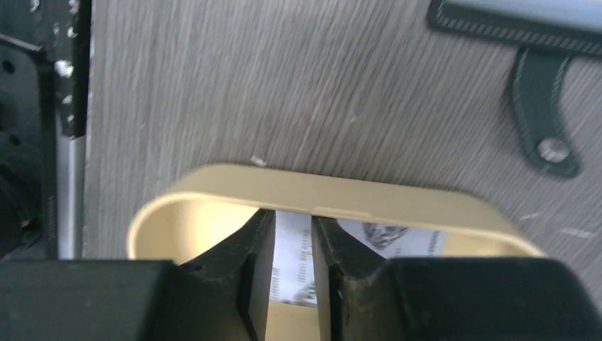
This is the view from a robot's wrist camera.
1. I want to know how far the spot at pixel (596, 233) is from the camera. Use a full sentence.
The range from the camera to the spot at pixel (596, 233) is 15.7 centimetres.
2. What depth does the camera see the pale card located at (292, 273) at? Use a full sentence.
In camera coordinates, the pale card located at (292, 273) has a depth of 18.6 centimetres.
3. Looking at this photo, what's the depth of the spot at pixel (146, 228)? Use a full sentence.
In camera coordinates, the spot at pixel (146, 228) has a depth of 14.3 centimetres.
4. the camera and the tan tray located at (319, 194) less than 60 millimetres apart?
Nope.
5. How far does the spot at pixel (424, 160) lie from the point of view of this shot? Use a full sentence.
The camera sees the spot at pixel (424, 160) at a depth of 15.3 centimetres.
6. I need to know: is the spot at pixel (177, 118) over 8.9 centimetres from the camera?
Yep.
